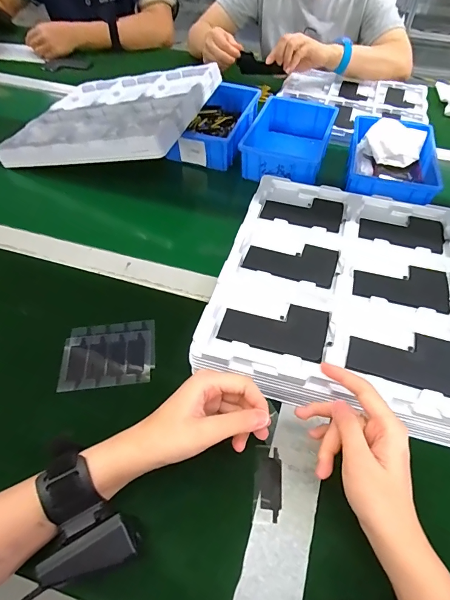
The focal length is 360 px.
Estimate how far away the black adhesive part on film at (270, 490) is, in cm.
32.3
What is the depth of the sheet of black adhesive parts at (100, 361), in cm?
39.8
